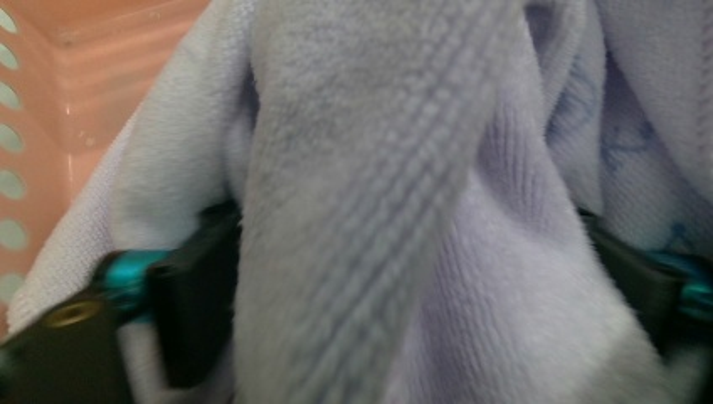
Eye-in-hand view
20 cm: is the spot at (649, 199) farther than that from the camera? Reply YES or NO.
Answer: NO
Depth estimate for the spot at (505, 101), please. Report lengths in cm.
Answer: Its depth is about 6.3 cm.
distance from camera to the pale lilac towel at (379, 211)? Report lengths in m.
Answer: Roughly 0.054 m from the viewpoint.
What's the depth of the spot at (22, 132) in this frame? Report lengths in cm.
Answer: Roughly 11.9 cm from the viewpoint.
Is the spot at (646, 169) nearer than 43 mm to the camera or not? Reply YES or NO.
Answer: NO
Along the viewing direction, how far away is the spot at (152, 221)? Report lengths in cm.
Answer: 8.5 cm, roughly.
